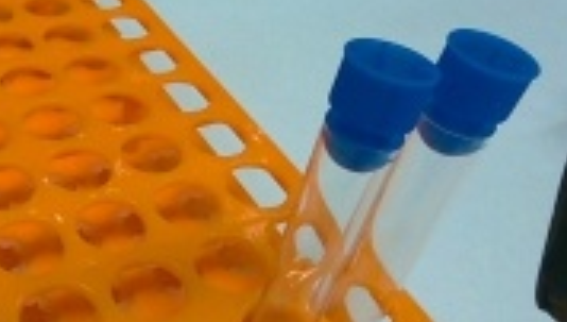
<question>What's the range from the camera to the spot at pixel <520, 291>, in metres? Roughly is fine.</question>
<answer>0.27 m</answer>
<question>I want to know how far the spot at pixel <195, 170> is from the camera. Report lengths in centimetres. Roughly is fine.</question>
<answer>20 cm</answer>
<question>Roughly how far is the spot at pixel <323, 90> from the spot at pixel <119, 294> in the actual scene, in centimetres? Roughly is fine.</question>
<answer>20 cm</answer>
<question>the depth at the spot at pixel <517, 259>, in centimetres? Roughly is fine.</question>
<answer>28 cm</answer>
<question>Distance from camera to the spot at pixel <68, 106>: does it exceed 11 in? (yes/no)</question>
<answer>no</answer>
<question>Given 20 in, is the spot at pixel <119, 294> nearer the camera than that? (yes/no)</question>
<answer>yes</answer>
